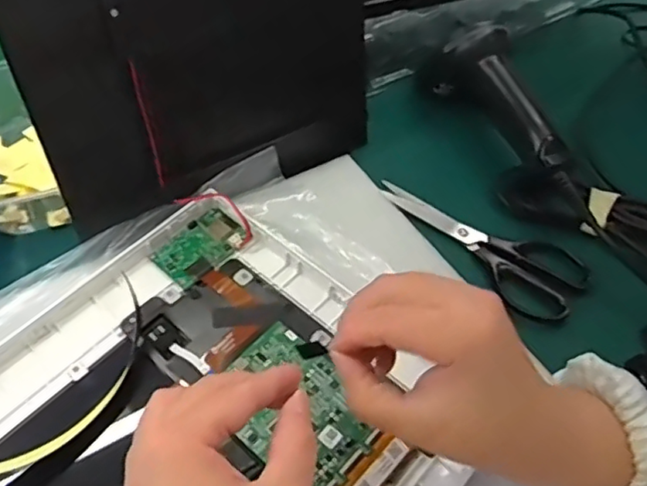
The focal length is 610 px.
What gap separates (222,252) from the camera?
42.4 cm

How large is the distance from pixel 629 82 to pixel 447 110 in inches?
8.10

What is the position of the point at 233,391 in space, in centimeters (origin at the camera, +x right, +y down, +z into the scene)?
(-3.5, 5.8, 23.7)

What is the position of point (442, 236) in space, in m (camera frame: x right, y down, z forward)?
(0.089, -0.005, 0.465)

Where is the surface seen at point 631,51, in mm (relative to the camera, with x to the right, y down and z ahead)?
(290, -180, 597)

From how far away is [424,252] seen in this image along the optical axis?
1.464ft

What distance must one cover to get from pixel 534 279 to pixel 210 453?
298mm

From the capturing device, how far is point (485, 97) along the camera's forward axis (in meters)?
0.509

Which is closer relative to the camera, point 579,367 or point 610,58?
point 579,367

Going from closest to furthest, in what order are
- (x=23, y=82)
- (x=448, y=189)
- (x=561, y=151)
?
(x=23, y=82), (x=561, y=151), (x=448, y=189)

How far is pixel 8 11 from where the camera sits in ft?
1.030

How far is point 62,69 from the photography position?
34.6 centimetres

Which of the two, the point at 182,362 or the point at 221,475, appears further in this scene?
the point at 182,362

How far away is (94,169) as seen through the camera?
39.1 centimetres

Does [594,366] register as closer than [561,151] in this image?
Yes

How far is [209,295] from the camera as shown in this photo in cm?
40.2

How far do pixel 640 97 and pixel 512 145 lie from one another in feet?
0.658

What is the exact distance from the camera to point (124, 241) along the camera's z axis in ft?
1.396

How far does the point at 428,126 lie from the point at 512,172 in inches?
3.50

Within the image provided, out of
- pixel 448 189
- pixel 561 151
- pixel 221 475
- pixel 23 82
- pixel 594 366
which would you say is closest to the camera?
pixel 221 475

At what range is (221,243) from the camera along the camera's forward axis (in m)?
0.429

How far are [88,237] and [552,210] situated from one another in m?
0.341

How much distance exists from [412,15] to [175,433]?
0.441 metres
